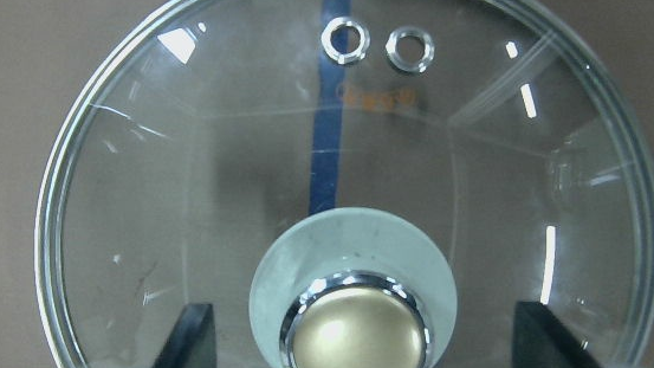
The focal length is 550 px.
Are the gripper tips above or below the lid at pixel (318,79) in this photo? In the photo, the gripper tips are below the lid at pixel (318,79).
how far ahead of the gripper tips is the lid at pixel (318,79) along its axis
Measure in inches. The along-axis distance from the fingertips to the lid at pixel (318,79) works out to 2.7 inches.
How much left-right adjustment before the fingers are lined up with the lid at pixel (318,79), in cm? To line the gripper up with the lid at pixel (318,79), it needs to move 1.5 centimeters left.
